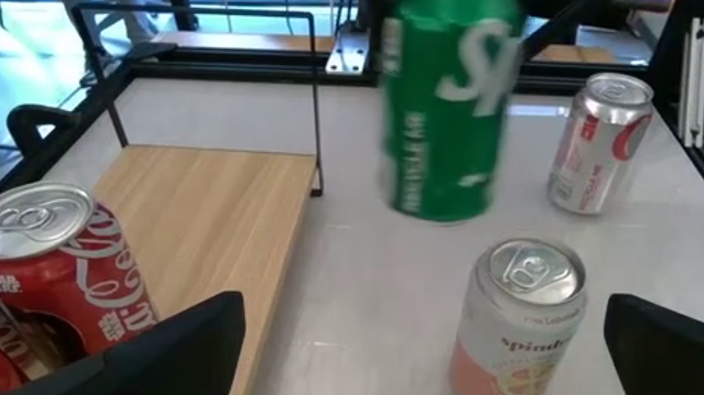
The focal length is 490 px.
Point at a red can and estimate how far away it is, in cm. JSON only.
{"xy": [57, 269], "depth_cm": 21.9}
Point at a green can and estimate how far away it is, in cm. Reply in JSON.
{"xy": [452, 31], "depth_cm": 20.9}
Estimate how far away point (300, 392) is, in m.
0.348
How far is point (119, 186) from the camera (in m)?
0.442
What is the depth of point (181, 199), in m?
0.431
